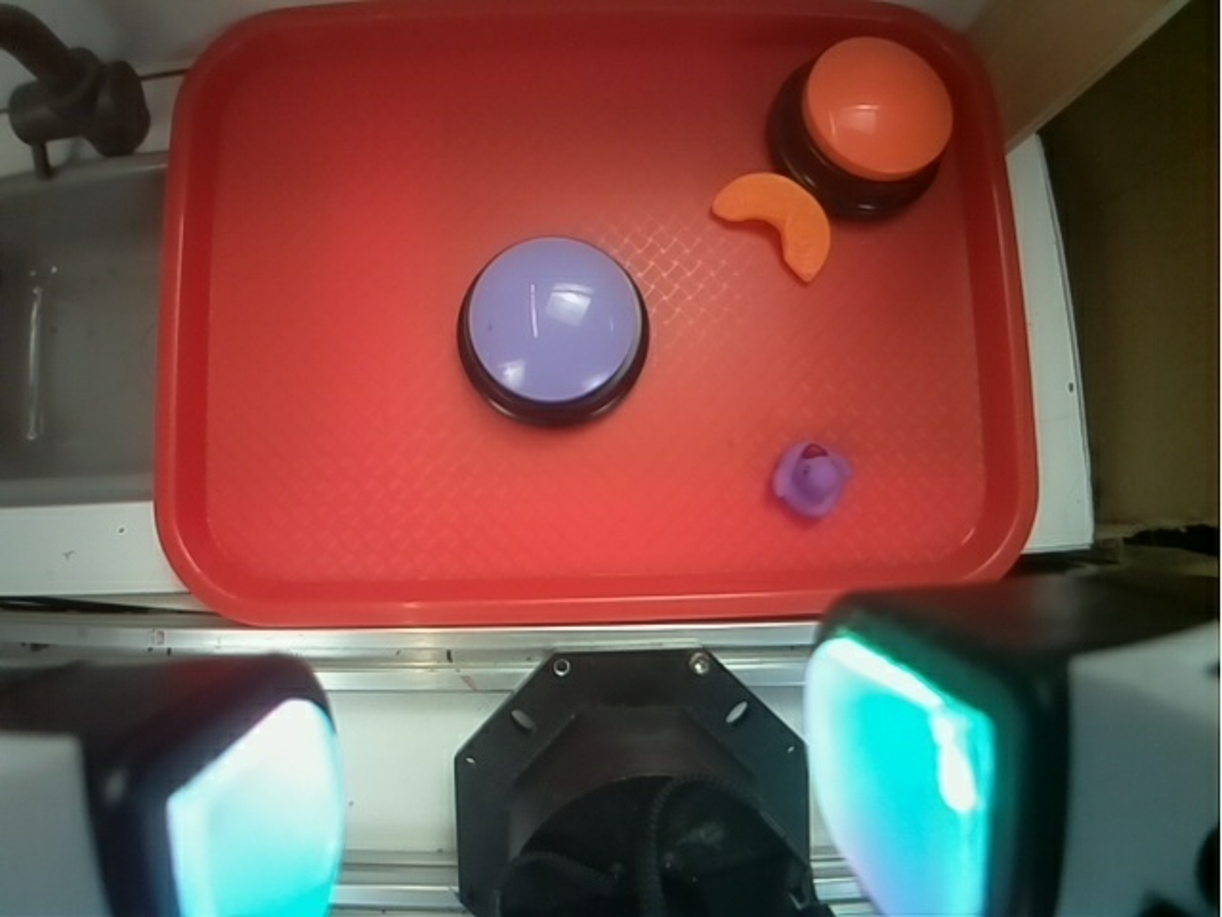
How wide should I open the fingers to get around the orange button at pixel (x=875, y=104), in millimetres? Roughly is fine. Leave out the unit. 69
